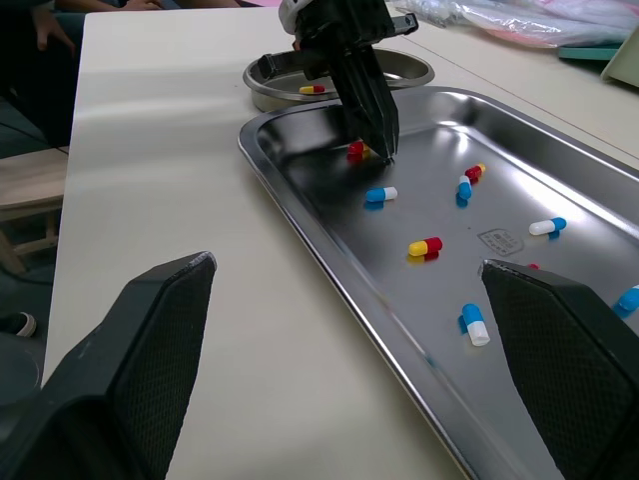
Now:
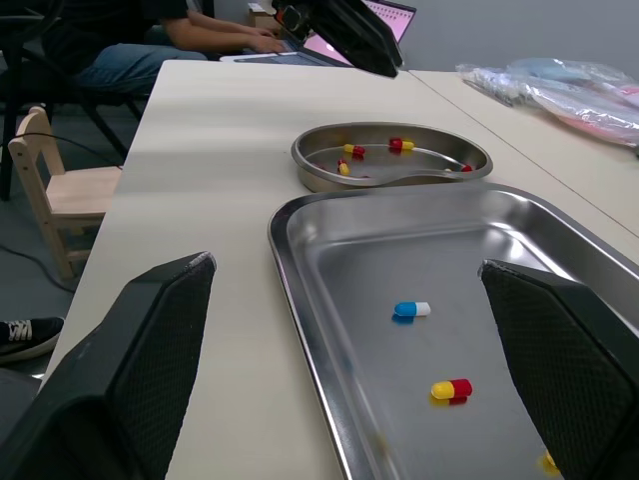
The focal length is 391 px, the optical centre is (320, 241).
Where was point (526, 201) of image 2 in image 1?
[468, 98]
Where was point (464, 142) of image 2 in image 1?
[405, 57]
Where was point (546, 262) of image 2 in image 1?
[491, 148]
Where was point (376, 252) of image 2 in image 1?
[341, 158]
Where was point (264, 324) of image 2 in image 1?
[251, 227]
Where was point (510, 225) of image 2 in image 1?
[456, 121]
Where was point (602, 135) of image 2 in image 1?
[528, 42]
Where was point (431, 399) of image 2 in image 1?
[410, 257]
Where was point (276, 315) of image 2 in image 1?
[260, 219]
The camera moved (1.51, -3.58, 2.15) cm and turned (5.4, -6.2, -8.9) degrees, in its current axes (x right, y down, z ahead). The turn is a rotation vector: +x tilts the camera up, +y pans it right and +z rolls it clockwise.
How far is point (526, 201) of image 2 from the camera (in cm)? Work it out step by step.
Match in image 1: (468, 98)
Lens distortion: small
With the camera's turn undone = (468, 98) rotated by (-5.4, 6.2, 8.9) degrees = (532, 160)
Shift in y = 160 - 201 = -41 px
Pixels from centre = 160 - 241 = -81 px
Depth = (focal length · move down - pixels from centre · move ahead) / shift = (391 · (-3.58) - (-81) · 2.15) / (-41) = (-1399.78 - (-174.15)) / (-41) = -1225.63 / (-41) = 29.9 cm
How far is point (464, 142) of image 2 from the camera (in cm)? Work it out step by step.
Match in image 1: (405, 57)
Lens distortion: small
With the camera's turn undone = (405, 57) rotated by (-5.4, 6.2, 8.9) degrees = (471, 113)
Shift in y = 113 - 142 = -29 px
Pixels from centre = 113 - 241 = -128 px
Depth = (focal length · move down - pixels from centre · move ahead) / shift = (391 · (-3.58) - (-128) · 2.15) / (-29) = (-1399.78 - (-275.2)) / (-29) = -1124.58 / (-29) = 38.8 cm
